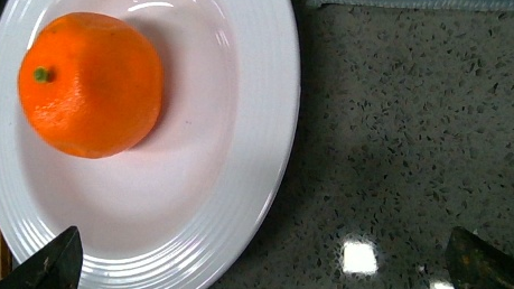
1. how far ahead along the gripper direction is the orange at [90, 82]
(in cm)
approximately 11.2 cm
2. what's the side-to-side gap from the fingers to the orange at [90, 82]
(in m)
0.067 m left
